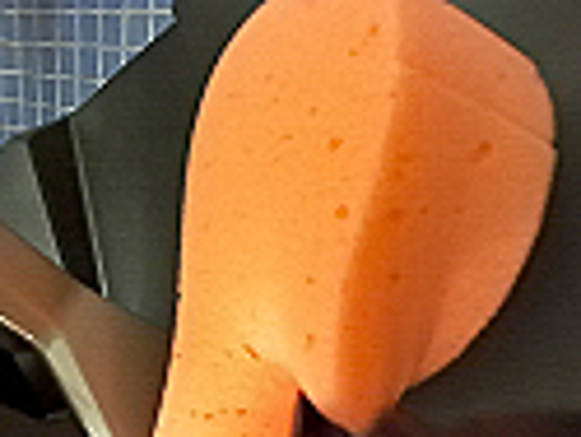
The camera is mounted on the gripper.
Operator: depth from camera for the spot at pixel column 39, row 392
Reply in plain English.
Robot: The camera is 0.165 m from the spot at pixel column 39, row 392.
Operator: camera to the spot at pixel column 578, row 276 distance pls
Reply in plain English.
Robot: Roughly 0.178 m.
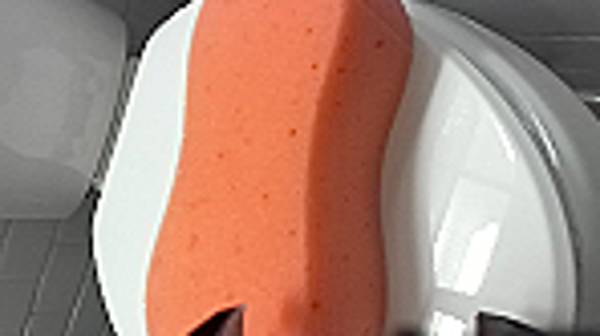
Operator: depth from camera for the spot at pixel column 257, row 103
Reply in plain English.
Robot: The camera is 0.167 m from the spot at pixel column 257, row 103.
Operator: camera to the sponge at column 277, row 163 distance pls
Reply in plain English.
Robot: Roughly 0.152 m.
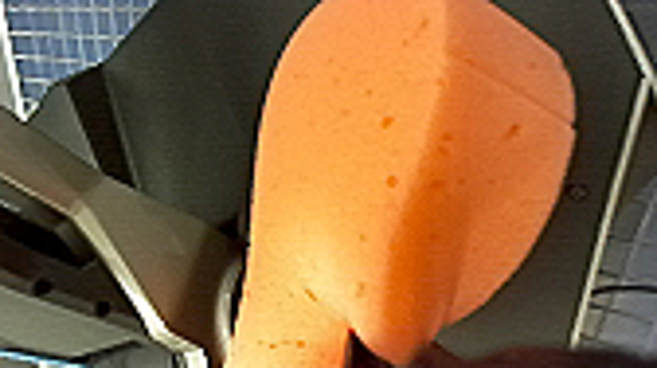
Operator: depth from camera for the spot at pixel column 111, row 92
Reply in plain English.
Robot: The camera is 0.402 m from the spot at pixel column 111, row 92.
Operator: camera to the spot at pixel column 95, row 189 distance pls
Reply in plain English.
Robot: Roughly 0.197 m.
